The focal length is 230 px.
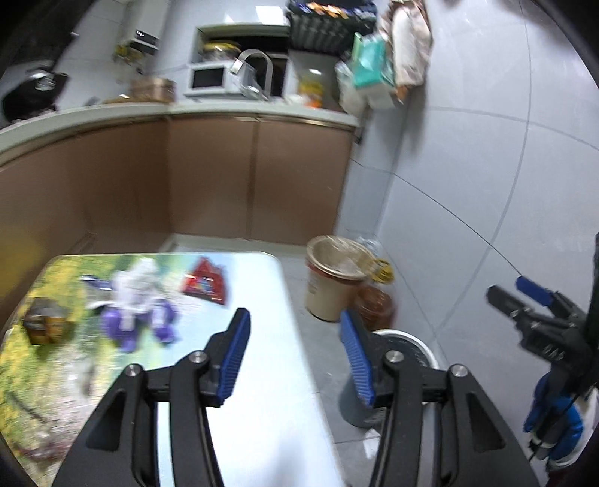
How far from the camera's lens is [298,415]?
214 mm

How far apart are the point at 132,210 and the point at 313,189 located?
0.829 meters

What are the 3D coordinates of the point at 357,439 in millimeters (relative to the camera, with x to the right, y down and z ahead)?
(184, 568, 507)

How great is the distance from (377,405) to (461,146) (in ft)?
2.187

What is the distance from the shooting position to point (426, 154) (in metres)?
0.625

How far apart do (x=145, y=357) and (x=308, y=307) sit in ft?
2.541

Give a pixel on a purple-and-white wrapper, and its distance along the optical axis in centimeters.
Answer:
(140, 305), 26.3 centimeters

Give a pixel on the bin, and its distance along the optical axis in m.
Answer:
(411,346), 0.564 m

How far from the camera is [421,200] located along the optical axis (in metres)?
0.667

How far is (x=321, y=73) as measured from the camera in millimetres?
1180

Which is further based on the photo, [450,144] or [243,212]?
[243,212]

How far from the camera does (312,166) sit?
3.354ft

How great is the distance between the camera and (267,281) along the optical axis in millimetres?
405

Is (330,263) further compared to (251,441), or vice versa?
(330,263)

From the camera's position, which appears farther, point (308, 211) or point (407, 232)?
point (308, 211)

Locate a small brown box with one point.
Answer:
[45, 325]

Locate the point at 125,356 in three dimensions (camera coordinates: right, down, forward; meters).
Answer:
(-0.230, 0.141, 0.223)

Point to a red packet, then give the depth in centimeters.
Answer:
(205,281), 34.2 centimeters

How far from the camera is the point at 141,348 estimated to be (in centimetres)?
24.2

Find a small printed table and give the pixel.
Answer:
[261, 374]

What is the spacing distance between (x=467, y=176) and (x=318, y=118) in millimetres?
687

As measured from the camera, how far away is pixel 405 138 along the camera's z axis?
2.464 feet
